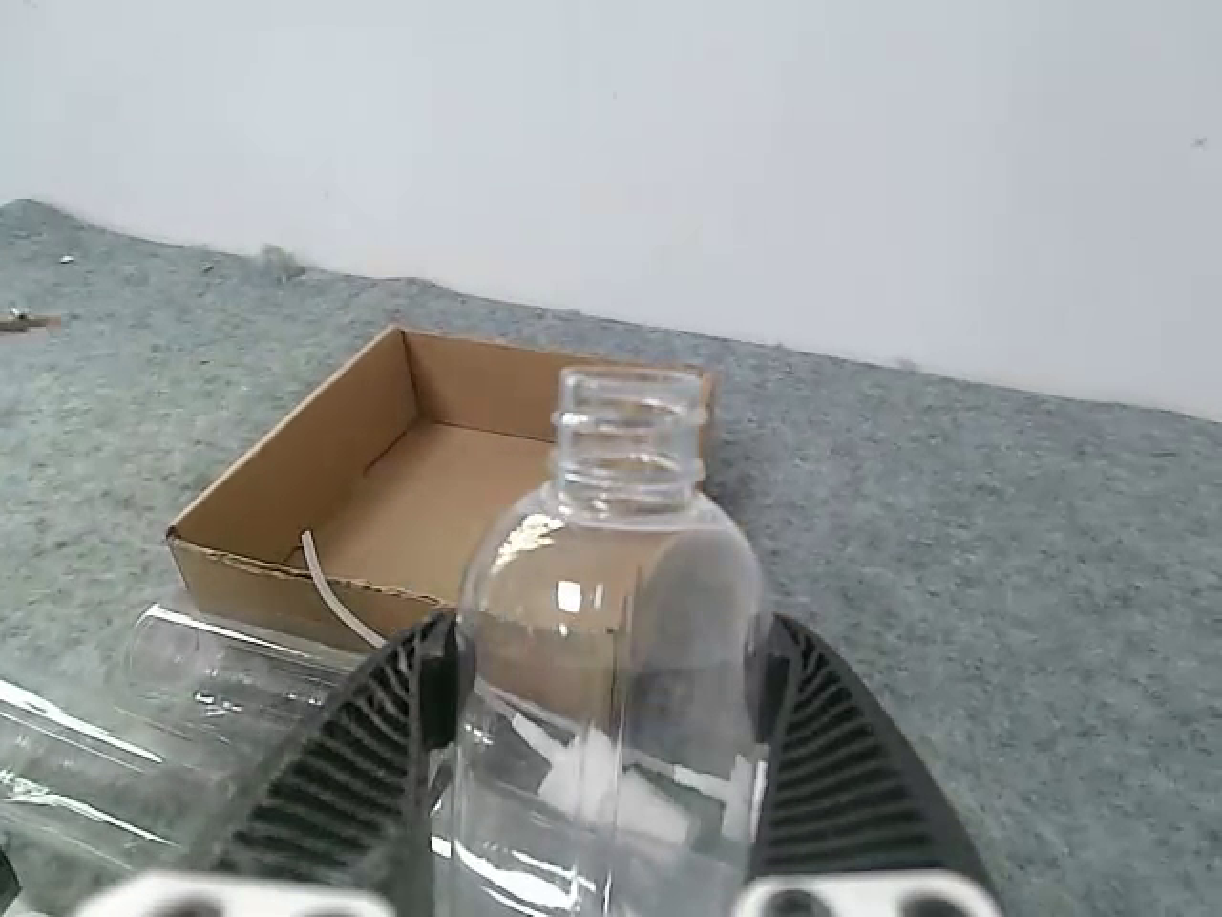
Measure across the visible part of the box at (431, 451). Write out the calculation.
Real size: about 16.7 cm
Edges: (246, 621), (541, 352)
Size in the image = sqrt((541 - 246)^2 + (621 - 352)^2) = 399 px
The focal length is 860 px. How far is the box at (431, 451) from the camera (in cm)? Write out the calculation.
Depth = focal length * real size / size in the image = 860 * 16.7 / 399 = 36.0 cm
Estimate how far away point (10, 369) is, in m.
0.464
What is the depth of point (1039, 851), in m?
0.249
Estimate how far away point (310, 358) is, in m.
0.475
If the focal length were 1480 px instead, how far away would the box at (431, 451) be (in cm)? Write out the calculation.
Depth = focal length * real size / size in the image = 1480 * 16.7 / 399 = 61.9 cm
